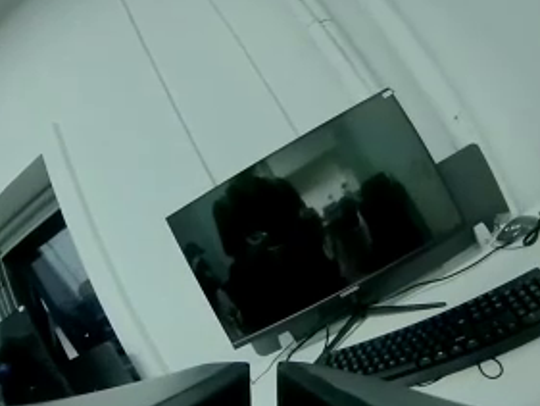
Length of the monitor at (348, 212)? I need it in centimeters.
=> 63.2
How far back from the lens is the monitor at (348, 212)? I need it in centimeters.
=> 64.2
